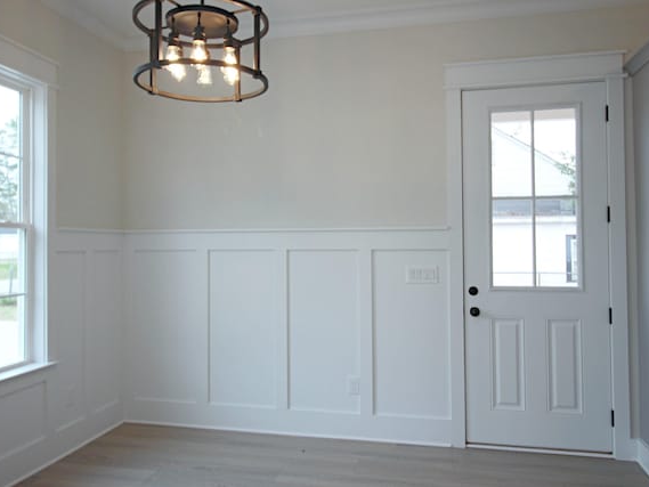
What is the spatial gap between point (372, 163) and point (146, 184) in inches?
67.4

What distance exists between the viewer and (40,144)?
311 cm

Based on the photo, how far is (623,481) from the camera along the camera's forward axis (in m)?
2.92

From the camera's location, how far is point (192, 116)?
3781mm

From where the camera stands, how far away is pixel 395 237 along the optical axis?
3498 mm

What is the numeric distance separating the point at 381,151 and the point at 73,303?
230 centimetres

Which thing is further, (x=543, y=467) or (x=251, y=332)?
(x=251, y=332)

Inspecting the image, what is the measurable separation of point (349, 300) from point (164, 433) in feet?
5.33

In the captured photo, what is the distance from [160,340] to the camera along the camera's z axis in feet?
12.5

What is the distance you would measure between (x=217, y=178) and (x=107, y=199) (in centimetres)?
81

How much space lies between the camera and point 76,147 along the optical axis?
3397mm

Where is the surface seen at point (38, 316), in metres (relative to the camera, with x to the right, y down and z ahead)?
(-1.76, 0.45, 3.11)

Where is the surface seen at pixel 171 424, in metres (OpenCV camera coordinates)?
(-1.13, 1.35, 3.77)

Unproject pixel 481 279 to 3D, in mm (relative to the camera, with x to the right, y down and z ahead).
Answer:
(1043, 242, 3409)

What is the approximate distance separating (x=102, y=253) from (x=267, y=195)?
1.25 metres

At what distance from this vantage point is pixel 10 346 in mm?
2987

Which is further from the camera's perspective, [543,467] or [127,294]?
[127,294]

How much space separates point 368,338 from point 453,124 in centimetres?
155

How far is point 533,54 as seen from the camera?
132 inches

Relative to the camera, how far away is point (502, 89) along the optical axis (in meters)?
3.39
